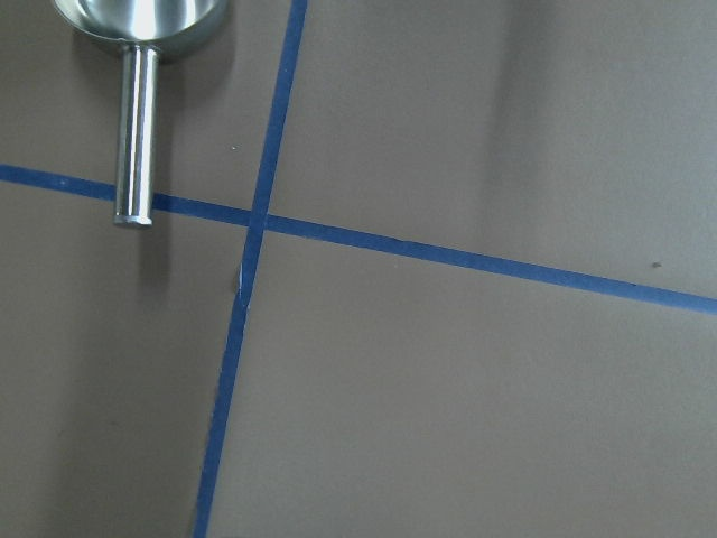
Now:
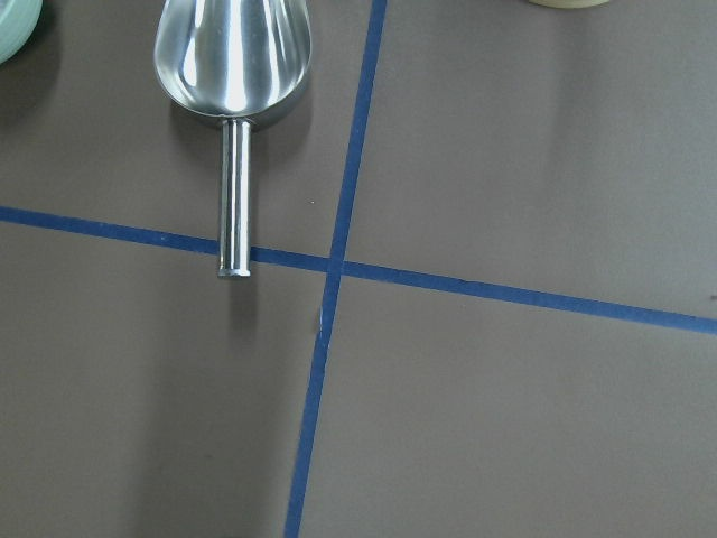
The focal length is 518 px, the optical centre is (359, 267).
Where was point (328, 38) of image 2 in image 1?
out of view
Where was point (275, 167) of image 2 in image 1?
[192, 107]
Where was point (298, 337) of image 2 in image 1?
[215, 297]
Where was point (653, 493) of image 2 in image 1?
[583, 464]
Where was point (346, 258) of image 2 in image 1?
[270, 211]
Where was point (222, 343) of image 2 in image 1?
[130, 301]
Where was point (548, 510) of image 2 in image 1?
[475, 481]
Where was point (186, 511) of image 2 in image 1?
[88, 481]
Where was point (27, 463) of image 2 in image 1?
out of view
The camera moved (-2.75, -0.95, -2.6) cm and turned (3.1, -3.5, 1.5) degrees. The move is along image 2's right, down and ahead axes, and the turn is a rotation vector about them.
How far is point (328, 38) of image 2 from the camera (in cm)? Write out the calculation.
In image 1: out of view, so can't triangulate
Depth by eye ≈ 35.7 cm
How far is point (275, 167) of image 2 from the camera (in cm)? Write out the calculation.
In image 1: (192, 107)
Lens distortion: small
Without the rotation = (192, 107) rotated by (-3.1, 3.5, -1.5) degrees = (225, 144)
Shift in x = 225 − 275 = -50 px
Pixels from centre = 225 − 359 = -134 px
Depth = (focal length × move right − pixels from centre × move ahead) / shift = (518 × (-2.75) − (-134) × (-2.6)) / (-50) = (-1424.5 − 348.4) / (-50) = -1772.9 / (-50) = 35.5 cm
